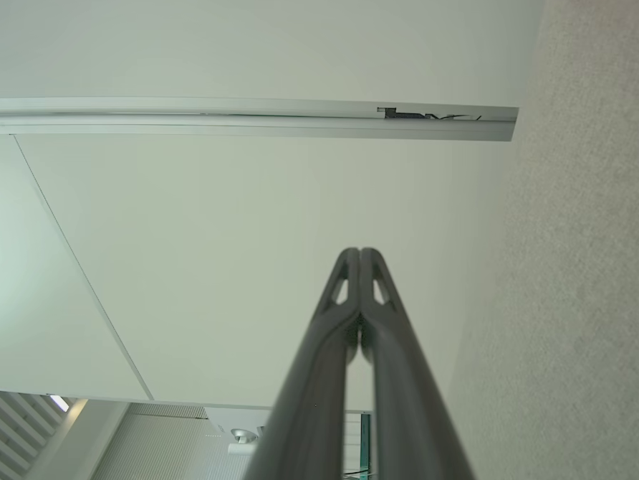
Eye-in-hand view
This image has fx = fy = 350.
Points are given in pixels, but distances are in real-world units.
What's the length of the vector from the point at <202, 70> to the point at <315, 13>?
=> 22.6 centimeters.
how far away is the point at <621, 116> from the camera in this shot
=> 17.6 centimeters.
Please identify which of the point at <400, 267> and the point at <14, 366> is nearest the camera.
=> The point at <400, 267>.
Please tell me the depth of the point at <315, 13> as seen from the camera.
=> 56.6 centimeters.
How far is the point at <236, 243> from me, looking through this camera?
=> 87.5 centimeters.
